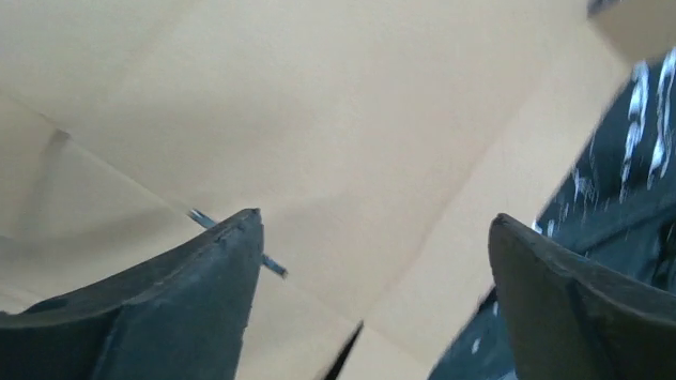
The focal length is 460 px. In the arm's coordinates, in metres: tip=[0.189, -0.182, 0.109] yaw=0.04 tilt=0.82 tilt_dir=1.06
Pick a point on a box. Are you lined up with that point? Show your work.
Box: pixel (340, 66)
Going straight down, the gripper lands at: (281, 168)
Offset right in the picture ≈ 0.033 m
Offset up in the picture ≈ 0.050 m
Picture right, in the arm's axes = (cos(yaw), sin(yaw)) = (cos(0.04), sin(0.04)) = (0.999, 0.040)
Picture up, in the arm's axes = (-sin(yaw), cos(yaw)) = (-0.040, 0.999)
Move = offset right * picture right + offset up * picture up = 0.033 * (0.999, 0.040) + 0.050 * (-0.040, 0.999) = (0.031, 0.051) m
New position = tip + move = (0.189, -0.182) + (0.031, 0.051) = (0.220, -0.131) m
Length of the move = sqrt(0.031^2 + 0.051^2) = 0.060 m
Lined up (within 0.02 m)? 0.060 >= 0.02, so no
